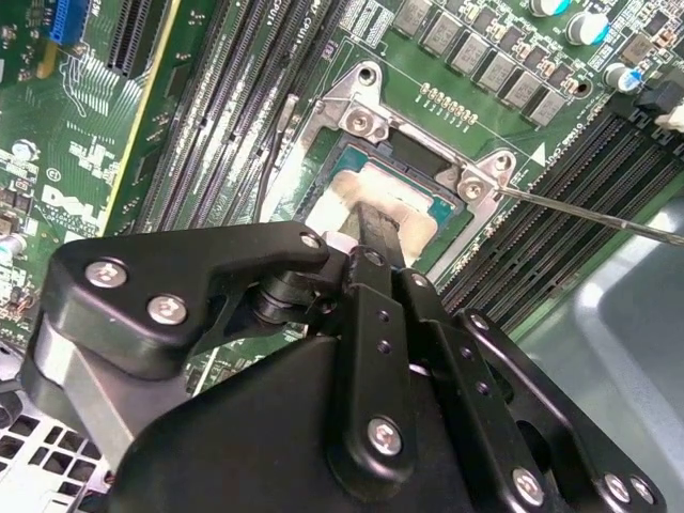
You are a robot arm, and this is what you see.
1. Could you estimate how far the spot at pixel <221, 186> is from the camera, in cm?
15.6 cm
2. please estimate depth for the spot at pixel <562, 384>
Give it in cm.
16.4 cm
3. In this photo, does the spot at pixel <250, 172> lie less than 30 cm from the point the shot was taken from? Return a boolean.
true
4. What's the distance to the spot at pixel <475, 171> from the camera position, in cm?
14.7 cm
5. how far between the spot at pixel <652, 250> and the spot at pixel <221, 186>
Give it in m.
0.165 m
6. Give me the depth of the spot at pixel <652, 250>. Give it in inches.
6.3 in
